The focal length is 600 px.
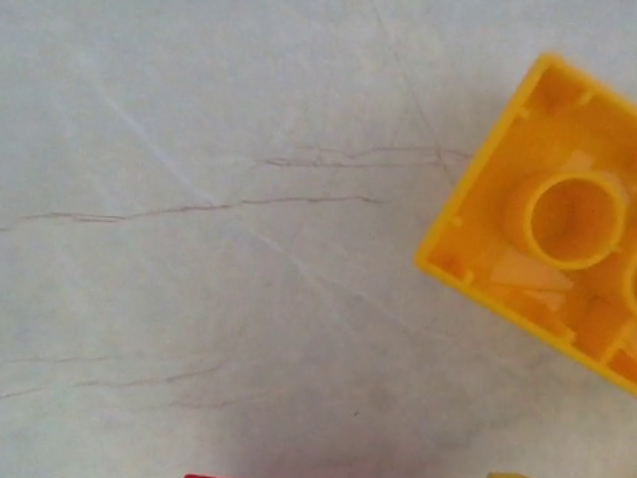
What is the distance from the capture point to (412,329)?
0.105 metres

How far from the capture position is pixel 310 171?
0.103 metres

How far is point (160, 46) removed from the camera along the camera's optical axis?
0.337 ft

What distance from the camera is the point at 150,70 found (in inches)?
4.07

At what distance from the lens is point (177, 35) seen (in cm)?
10.2

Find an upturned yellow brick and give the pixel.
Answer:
(625, 280)

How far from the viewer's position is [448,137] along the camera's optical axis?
0.101 m

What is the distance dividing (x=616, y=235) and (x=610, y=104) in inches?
0.66

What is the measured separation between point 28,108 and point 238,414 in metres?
0.066

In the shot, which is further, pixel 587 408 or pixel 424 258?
pixel 587 408

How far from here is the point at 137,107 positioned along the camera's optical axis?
10.4cm

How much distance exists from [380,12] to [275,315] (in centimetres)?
5.4

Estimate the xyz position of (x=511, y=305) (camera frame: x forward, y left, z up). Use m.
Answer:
(0.083, -0.027, -0.009)

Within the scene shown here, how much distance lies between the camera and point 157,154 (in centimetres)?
10.5

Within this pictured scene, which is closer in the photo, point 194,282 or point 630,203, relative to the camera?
point 630,203

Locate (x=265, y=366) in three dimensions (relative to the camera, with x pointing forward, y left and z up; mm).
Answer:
(108, 10, -23)

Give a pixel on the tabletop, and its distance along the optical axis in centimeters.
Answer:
[137,151], 10.5 centimeters
